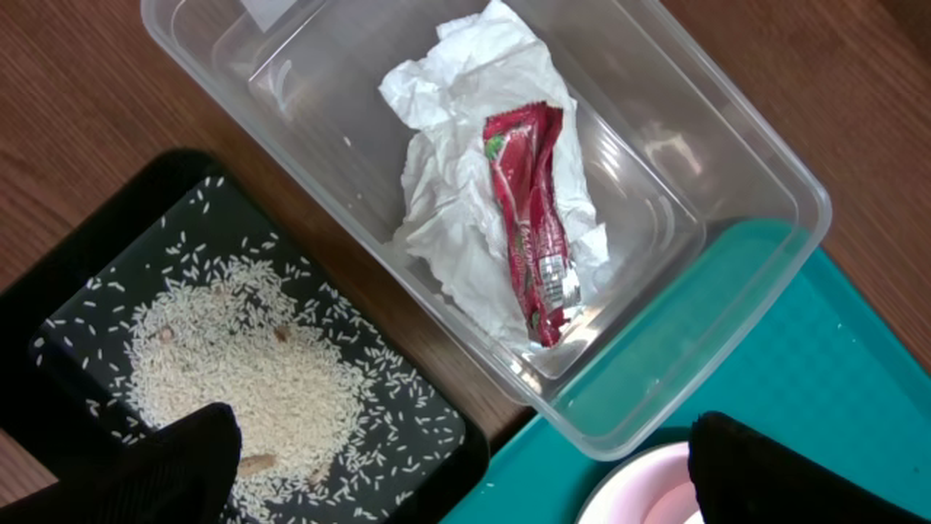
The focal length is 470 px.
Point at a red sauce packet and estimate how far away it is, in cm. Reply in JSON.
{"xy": [521, 130], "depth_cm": 27.3}
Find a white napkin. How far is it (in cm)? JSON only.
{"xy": [486, 73], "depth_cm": 28.9}
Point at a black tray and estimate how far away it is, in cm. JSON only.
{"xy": [201, 208], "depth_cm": 30.4}
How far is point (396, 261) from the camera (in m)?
0.263
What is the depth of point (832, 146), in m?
0.362
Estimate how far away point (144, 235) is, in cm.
30.0
